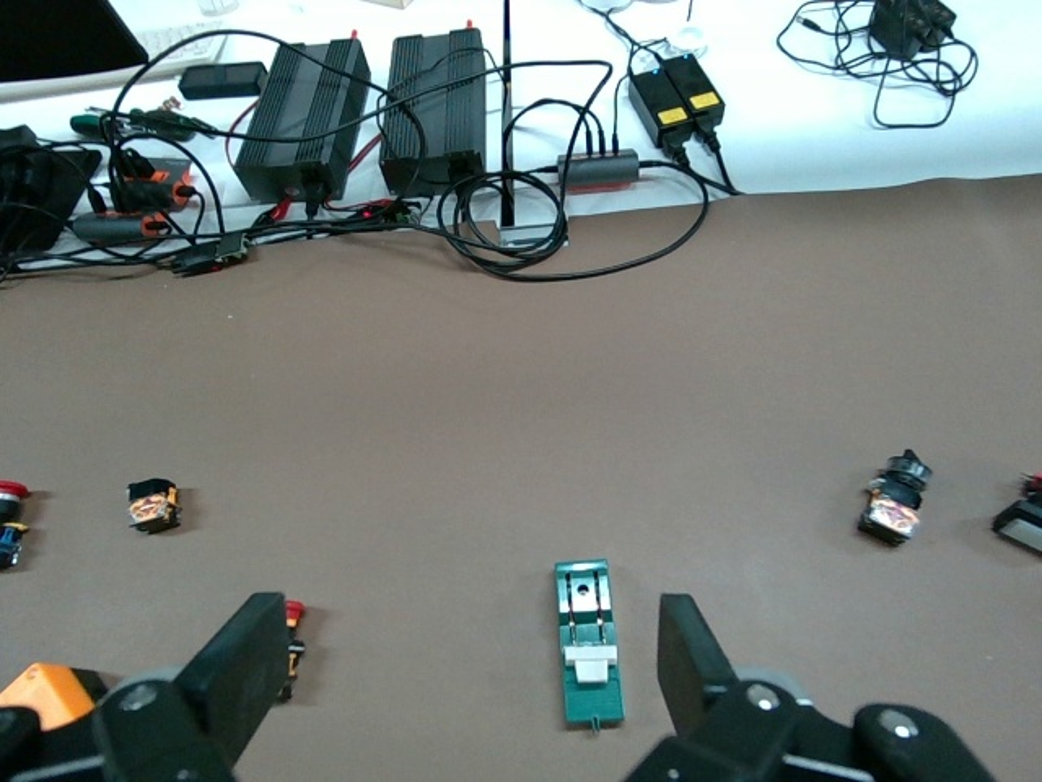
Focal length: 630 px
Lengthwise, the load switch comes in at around 4.7 in.
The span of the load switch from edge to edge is 1.7 in.
